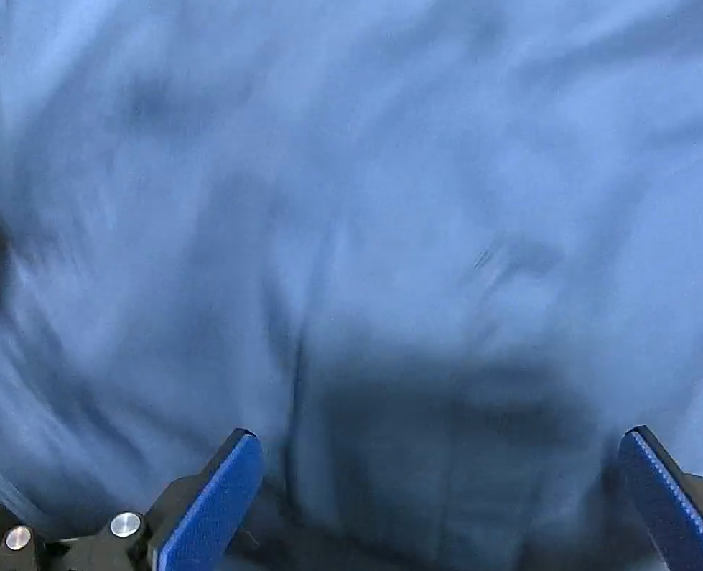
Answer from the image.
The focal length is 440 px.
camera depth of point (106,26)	0.197 meters
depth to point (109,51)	0.194 meters
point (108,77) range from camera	0.192 meters
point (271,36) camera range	0.168 meters
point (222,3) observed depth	0.177 meters
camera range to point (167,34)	0.183 meters
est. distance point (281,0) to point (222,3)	0.034 meters
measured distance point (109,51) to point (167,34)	0.043 meters
